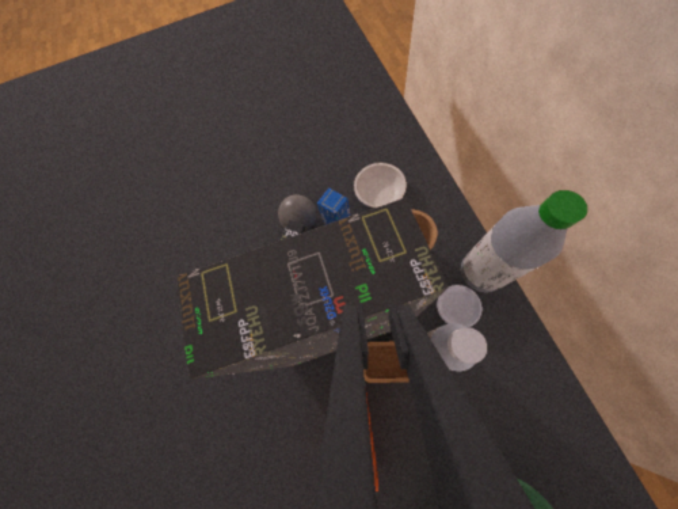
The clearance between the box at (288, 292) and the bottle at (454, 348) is 25mm.
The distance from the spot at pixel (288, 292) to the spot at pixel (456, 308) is 283mm.
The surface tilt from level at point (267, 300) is 0 deg.
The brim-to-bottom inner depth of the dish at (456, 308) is 7mm.
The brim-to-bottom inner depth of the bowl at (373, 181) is 18mm.
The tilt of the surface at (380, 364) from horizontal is 0 deg.
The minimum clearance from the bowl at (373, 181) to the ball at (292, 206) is 67mm.
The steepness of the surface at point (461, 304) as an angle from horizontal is 0 deg.
